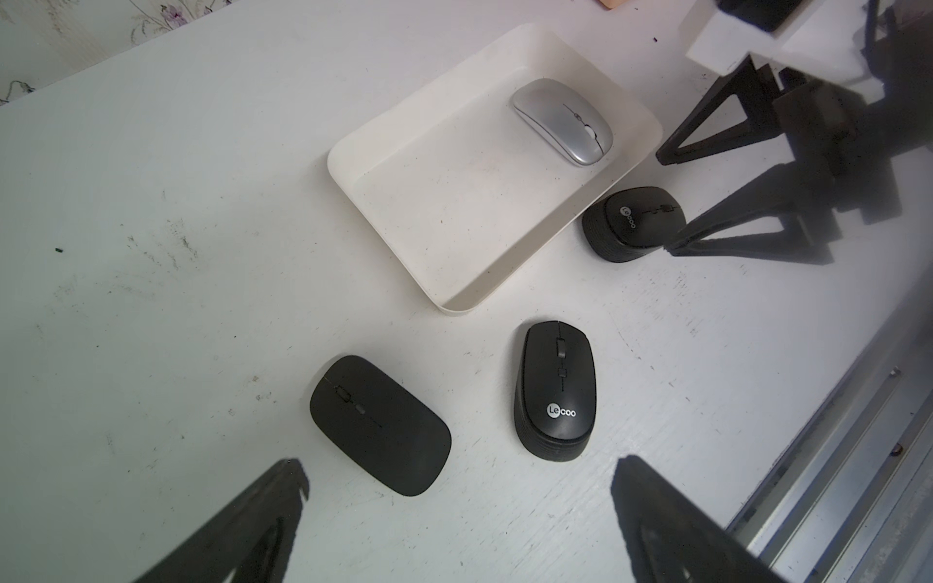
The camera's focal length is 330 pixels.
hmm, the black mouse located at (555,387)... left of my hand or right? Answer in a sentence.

To grasp the black mouse located at (555,387), the jaws have to slide right.

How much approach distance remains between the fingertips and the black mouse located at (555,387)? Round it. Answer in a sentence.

The forward offset of the black mouse located at (555,387) from the gripper's fingertips along the gripper's pointing direction is 5 in.

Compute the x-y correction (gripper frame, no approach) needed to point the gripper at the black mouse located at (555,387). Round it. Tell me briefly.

Shift 3 in right and 3 in down.

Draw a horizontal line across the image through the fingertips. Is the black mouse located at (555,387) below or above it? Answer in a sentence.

The black mouse located at (555,387) appears above the fingertips in the image.

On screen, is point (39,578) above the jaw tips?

No.

